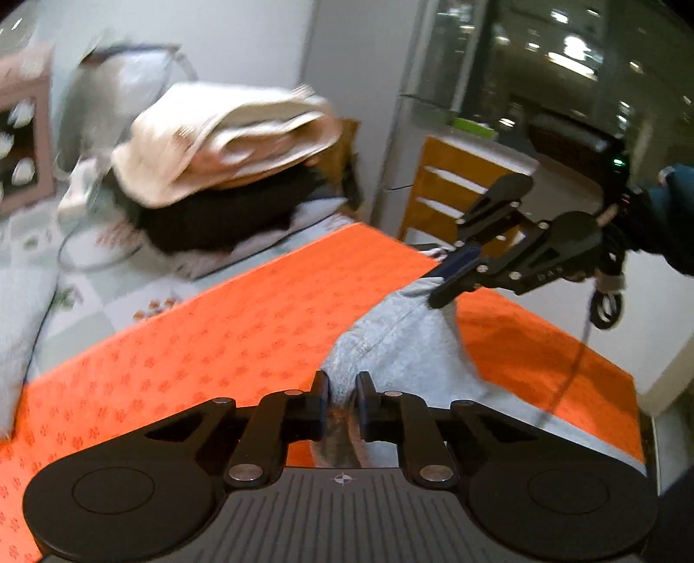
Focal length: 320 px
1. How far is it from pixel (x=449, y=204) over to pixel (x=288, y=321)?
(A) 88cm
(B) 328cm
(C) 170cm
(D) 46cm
A
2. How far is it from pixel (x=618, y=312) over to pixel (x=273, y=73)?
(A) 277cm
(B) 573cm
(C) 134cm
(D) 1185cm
C
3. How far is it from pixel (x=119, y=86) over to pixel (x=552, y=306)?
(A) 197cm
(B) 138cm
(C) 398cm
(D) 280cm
A
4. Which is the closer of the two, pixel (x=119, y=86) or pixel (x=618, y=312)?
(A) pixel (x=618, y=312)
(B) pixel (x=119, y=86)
A
